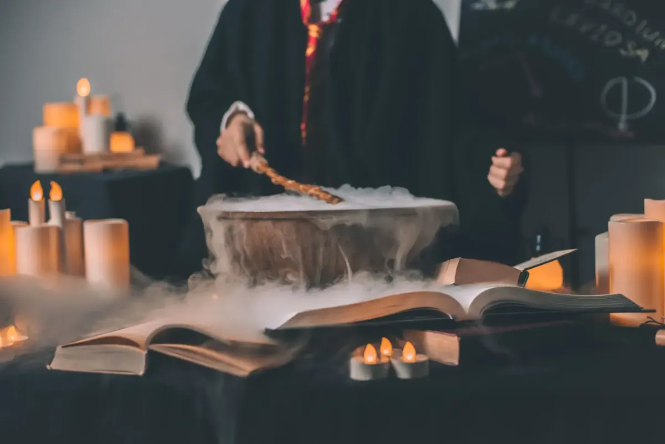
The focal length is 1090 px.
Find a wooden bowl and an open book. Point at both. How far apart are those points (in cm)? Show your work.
Wooden bowl: at (318, 243), depth ≈ 137.9 cm
Open book: at (461, 306), depth ≈ 126.2 cm
Gap across the image ≈ 18.0 cm
Depth gap = 137.9 − 126.2 = 11.7 cm
Distance = √(gap across the image² + depth gap²) = √(18.0² + 11.7²) = 21.5 cm
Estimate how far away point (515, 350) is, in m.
1.273
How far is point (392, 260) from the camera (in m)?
1.425
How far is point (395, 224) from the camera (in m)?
1.382
